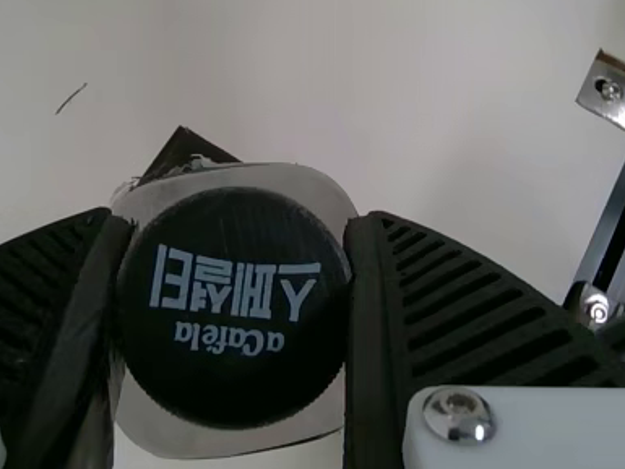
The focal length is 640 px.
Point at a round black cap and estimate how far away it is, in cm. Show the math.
Pixel: (234, 281)
Edges: (233, 189), (233, 427)
Size in the image = 427 - 189 = 238 px
Actual size ~ 3.8 cm
Distance from the camera = focal length * actual size / size in the image = 640 * 3.8 / 238 = 10.2 cm
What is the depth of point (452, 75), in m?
0.36
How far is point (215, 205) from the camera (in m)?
0.11
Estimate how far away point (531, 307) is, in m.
0.09
